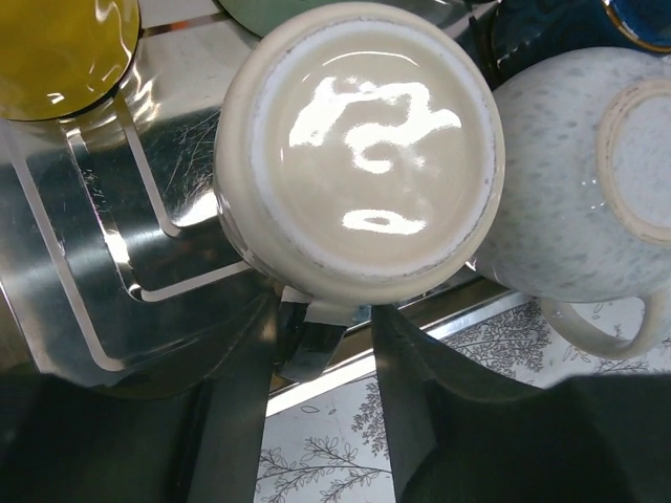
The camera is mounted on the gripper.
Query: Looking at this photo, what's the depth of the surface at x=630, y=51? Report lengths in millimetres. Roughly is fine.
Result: About 137 millimeters.
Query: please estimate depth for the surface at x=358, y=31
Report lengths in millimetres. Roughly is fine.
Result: About 103 millimeters.
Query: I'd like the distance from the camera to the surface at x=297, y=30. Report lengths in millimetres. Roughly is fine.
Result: About 101 millimeters.
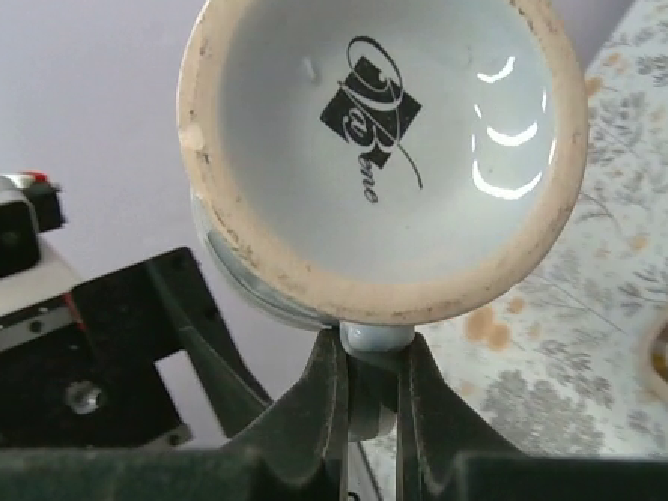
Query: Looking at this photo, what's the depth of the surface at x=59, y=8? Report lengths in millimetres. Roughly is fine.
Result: About 602 millimeters.
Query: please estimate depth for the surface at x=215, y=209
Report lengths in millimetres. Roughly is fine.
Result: About 88 millimeters.
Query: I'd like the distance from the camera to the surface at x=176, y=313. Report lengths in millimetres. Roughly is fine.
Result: About 290 millimeters.
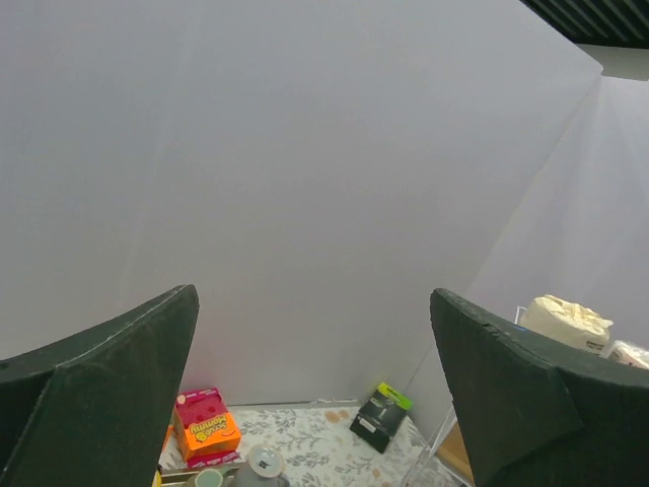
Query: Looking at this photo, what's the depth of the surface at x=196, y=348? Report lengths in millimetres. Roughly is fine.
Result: About 788 millimeters.
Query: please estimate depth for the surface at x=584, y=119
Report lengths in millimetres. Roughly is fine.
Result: About 906 millimeters.
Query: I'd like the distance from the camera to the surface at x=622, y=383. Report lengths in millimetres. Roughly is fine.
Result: About 60 millimeters.
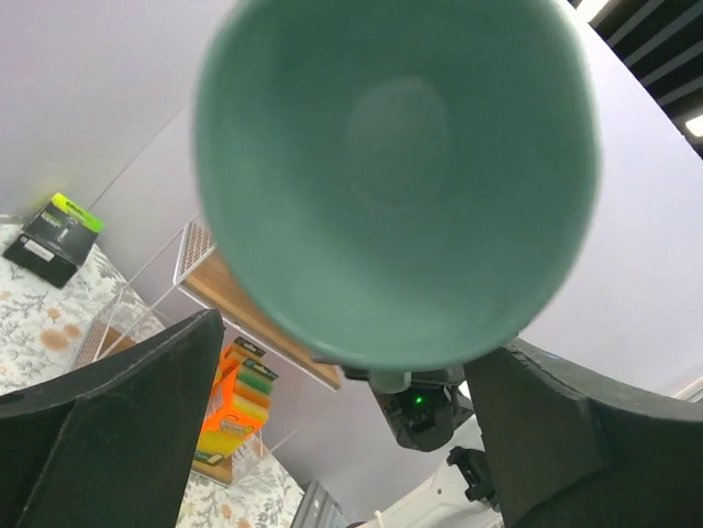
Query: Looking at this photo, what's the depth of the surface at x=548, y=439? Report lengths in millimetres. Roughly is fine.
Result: About 84 millimeters.
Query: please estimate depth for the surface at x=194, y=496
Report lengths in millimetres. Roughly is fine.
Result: About 628 millimeters.
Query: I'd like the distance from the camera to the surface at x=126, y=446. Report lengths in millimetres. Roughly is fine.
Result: About 86 millimeters.
